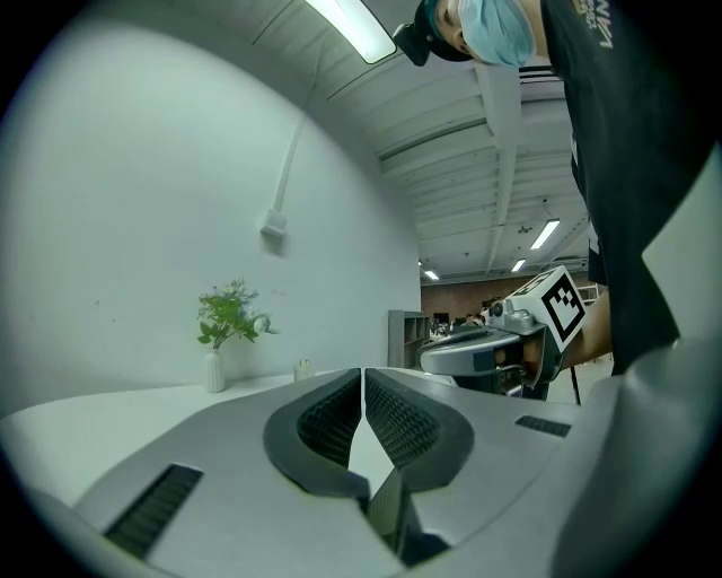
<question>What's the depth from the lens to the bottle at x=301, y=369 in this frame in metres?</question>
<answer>About 0.49m</answer>
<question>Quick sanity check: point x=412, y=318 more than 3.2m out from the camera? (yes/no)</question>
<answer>No</answer>
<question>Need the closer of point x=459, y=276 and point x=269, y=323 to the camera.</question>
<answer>Point x=269, y=323</answer>
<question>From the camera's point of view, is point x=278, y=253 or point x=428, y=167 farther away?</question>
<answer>Point x=428, y=167</answer>
